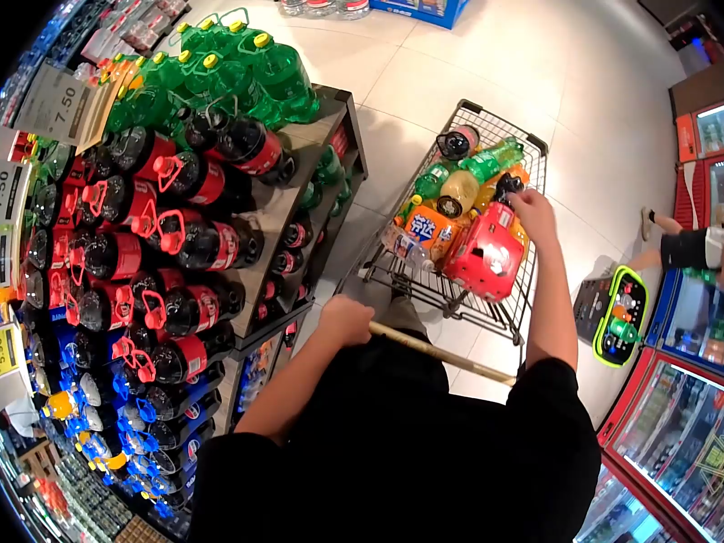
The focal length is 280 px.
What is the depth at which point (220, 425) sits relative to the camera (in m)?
0.729

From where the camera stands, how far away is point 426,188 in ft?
2.737

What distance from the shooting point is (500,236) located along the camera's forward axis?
633mm

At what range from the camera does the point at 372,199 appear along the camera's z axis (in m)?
1.533

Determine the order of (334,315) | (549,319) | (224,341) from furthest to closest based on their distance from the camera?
(224,341)
(334,315)
(549,319)

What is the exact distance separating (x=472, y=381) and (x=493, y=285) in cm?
24.1

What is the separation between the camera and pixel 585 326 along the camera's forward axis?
1.205m

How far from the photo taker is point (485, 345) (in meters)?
1.434

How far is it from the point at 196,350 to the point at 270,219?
0.377 m

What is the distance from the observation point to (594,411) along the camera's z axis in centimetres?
134.1

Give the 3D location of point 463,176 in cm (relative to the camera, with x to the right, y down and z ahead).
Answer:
(30.8, -29.7, 79.1)

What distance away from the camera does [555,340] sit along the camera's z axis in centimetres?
38.5

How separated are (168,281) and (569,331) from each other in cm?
81.9

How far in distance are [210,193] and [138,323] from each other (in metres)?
0.357

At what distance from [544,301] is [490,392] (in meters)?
0.244

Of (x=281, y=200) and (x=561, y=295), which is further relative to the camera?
(x=281, y=200)

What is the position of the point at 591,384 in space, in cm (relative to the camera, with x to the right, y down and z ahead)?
(164.2, 78.7, 137.9)

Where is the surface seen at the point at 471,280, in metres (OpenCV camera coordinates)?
(0.272, 0.021, 0.661)

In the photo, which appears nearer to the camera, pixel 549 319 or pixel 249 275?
pixel 549 319

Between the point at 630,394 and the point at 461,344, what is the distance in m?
1.490

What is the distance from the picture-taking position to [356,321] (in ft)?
1.853

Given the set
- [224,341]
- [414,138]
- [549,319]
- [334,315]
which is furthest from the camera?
[414,138]

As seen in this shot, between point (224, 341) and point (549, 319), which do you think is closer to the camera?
point (549, 319)
